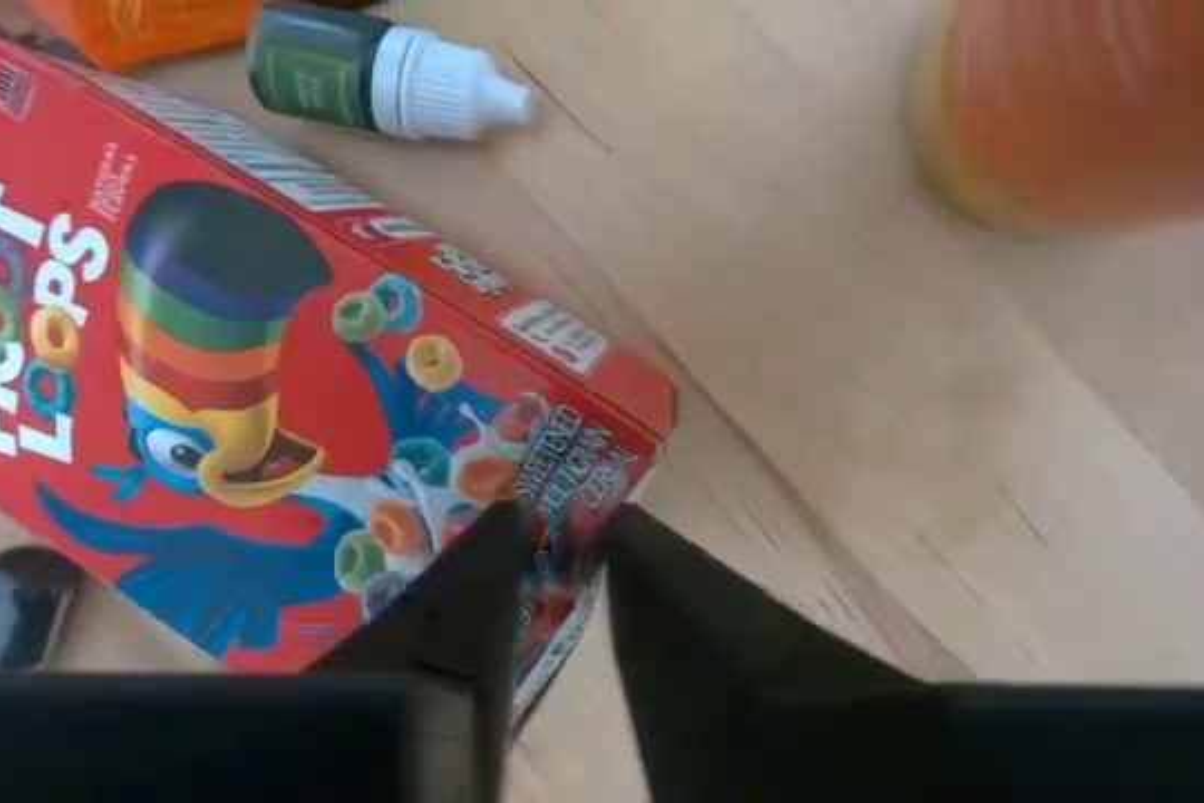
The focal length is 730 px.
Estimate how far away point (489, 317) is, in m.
0.102
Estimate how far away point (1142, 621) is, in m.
0.116
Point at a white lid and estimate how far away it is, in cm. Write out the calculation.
Pixel: (440, 92)
Edge pixels: (371, 83), (516, 83)
Size in the image = 516 − 371 = 145 px
Actual size ≈ 2.3 cm
Distance = focal length × actual size / size in the image = 730 × 2.3 / 145 = 11.6 cm
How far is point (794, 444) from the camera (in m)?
0.122
